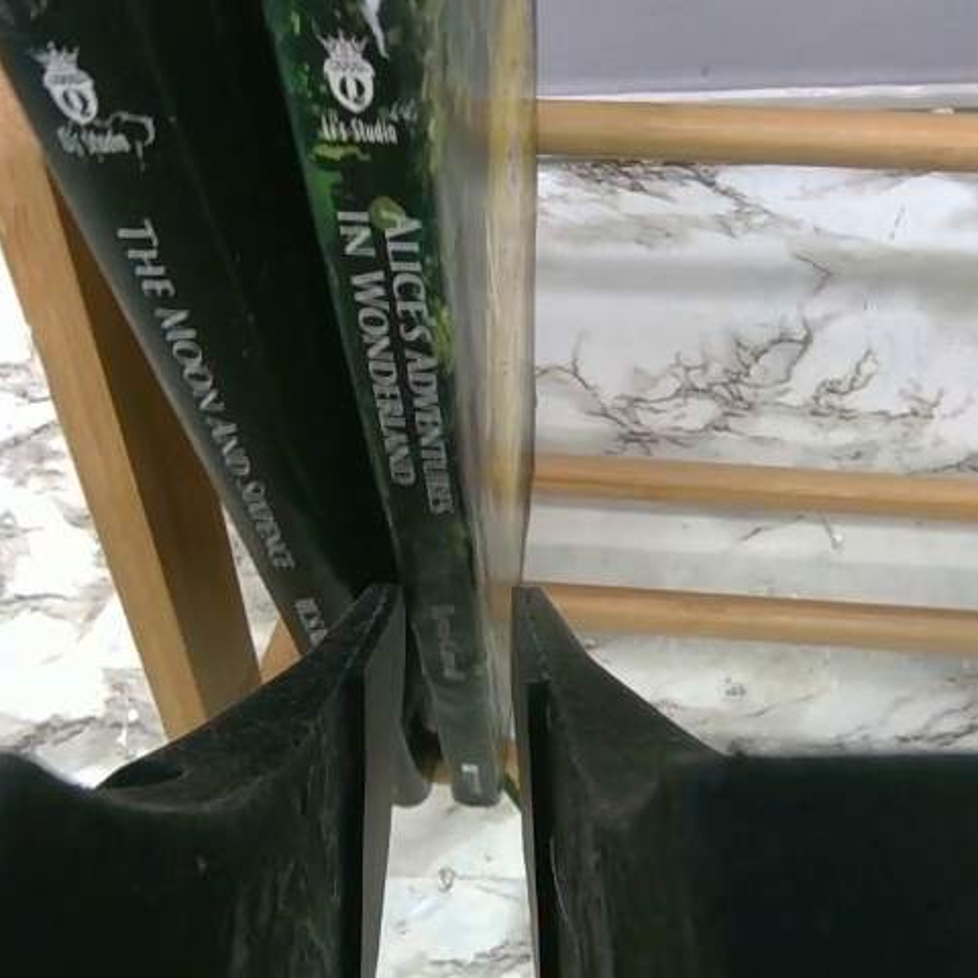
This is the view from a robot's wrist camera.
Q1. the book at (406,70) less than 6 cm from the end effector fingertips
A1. No

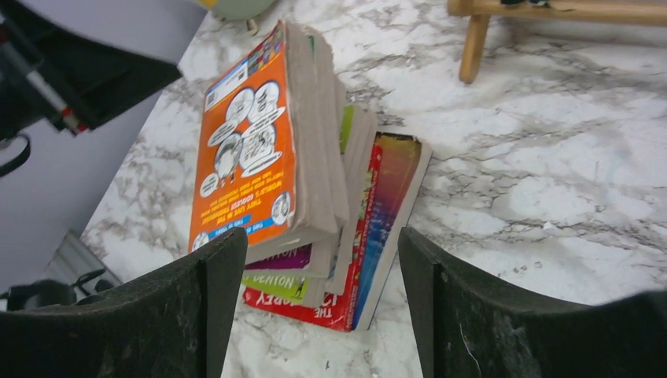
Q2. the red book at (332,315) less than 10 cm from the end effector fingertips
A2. No

